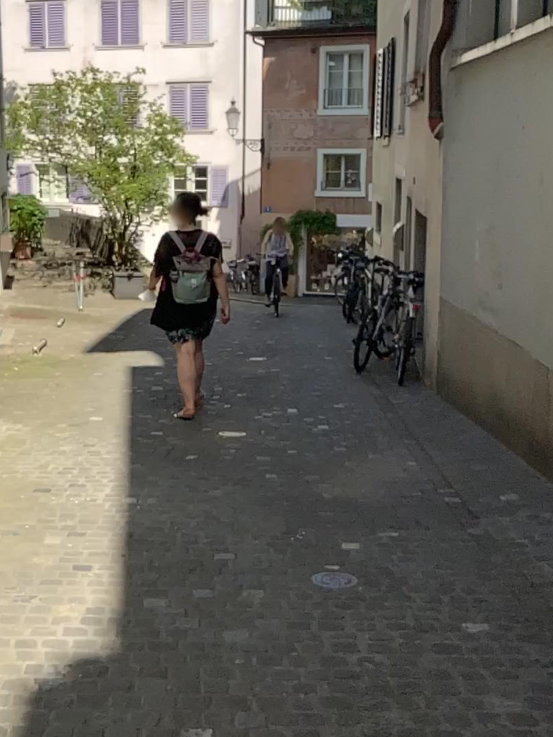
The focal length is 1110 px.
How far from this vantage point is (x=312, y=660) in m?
3.68

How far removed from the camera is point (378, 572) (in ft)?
15.0

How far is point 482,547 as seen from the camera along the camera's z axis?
490 cm

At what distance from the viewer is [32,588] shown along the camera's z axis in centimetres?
427

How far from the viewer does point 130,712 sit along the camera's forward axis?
3238mm

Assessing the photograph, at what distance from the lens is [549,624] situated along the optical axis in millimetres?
4019

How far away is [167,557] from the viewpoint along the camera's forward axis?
472cm

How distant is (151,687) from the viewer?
3.42 metres
